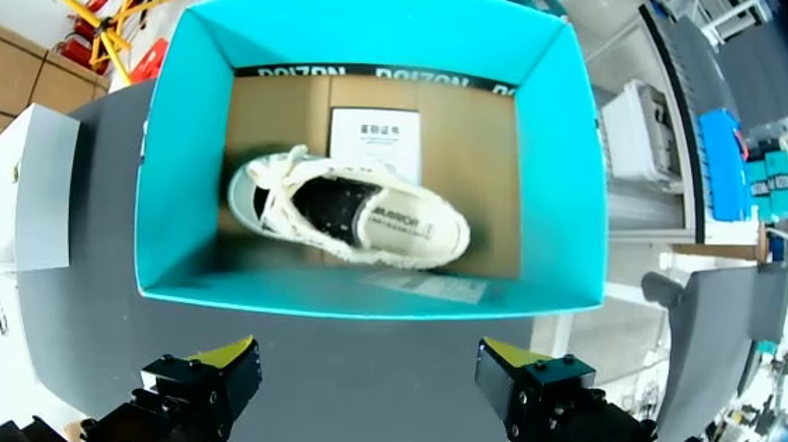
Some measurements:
(1) Getting the teal shoebox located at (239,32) to the shoe means moving it which way on screen, right or left?
Solution: right
(2) Is the shoe more than 5in in width? (Y/N)
Solution: N
(3) is the shoe down or up from the teal shoebox in the photo? one word answer
Solution: down
